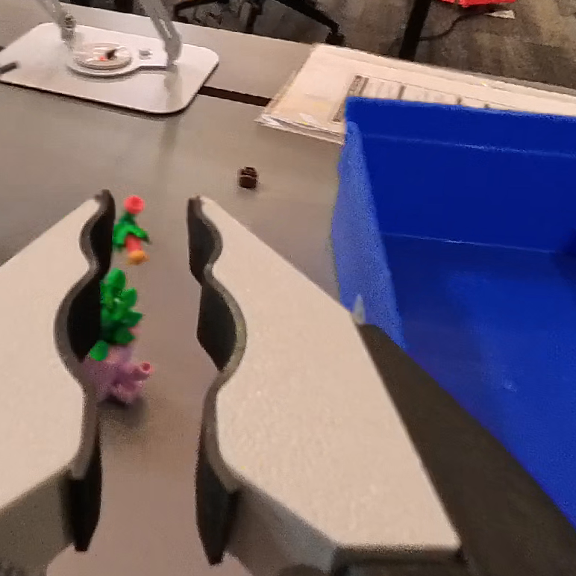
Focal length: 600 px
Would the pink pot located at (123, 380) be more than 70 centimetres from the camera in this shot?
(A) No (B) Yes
(A) No
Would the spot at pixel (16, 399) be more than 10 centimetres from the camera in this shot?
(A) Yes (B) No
(B) No
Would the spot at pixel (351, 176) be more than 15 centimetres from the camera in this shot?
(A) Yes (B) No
(A) Yes
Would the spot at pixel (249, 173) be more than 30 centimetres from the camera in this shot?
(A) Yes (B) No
(A) Yes
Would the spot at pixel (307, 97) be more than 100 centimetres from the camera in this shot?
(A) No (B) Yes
(A) No
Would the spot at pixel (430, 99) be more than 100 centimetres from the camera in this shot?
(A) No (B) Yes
(A) No
